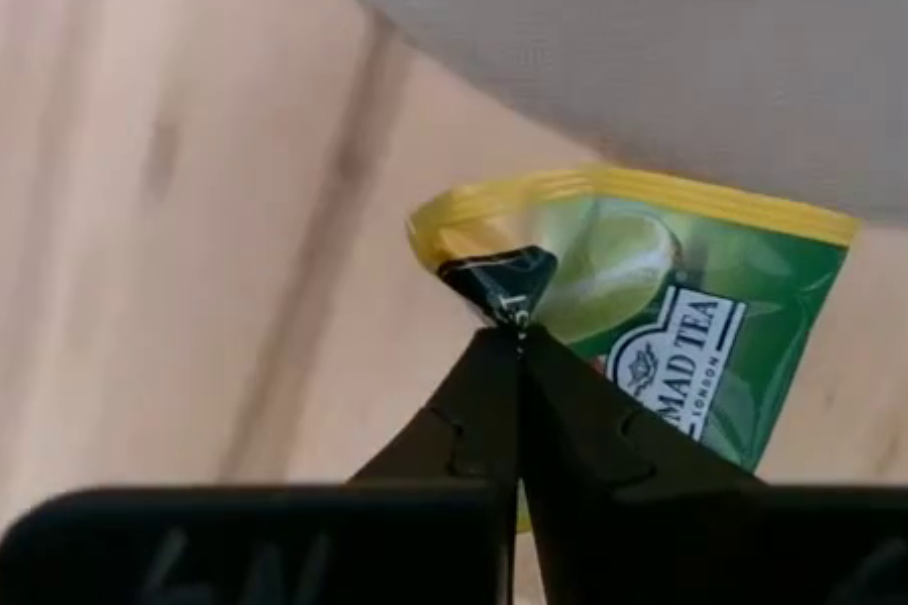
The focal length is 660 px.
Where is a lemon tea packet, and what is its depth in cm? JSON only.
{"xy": [672, 271], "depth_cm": 10.4}
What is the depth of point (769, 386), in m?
0.109
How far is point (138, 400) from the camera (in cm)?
15.7
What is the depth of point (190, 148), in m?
0.142
